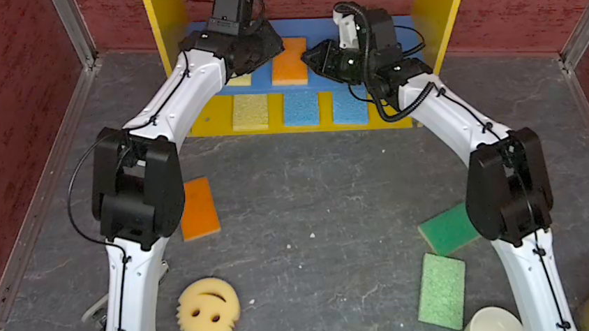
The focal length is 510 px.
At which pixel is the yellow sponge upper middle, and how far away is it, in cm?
(249, 112), 110.2 cm
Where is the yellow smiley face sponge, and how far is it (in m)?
(211, 302), 0.827 m
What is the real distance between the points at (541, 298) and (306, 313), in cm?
37.9
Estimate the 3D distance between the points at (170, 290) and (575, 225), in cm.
75.3
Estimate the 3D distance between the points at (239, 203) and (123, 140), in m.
0.420
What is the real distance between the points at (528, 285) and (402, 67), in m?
0.353
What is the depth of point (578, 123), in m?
1.135
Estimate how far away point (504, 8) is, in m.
1.168
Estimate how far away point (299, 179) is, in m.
1.018
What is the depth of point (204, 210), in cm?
95.6
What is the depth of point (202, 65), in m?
0.693
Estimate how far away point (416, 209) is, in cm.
97.9
